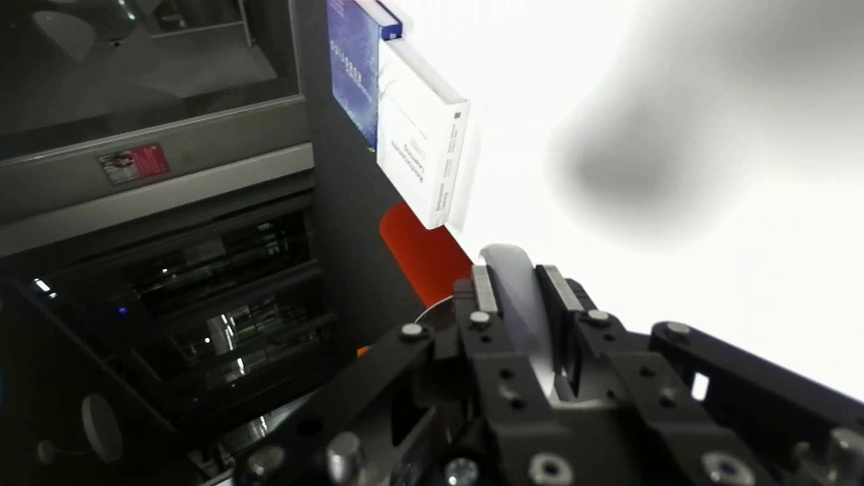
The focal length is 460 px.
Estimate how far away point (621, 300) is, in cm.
47.6
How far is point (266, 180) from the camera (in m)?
4.142
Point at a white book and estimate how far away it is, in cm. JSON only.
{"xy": [421, 105], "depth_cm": 63.0}
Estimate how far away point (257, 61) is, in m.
3.960
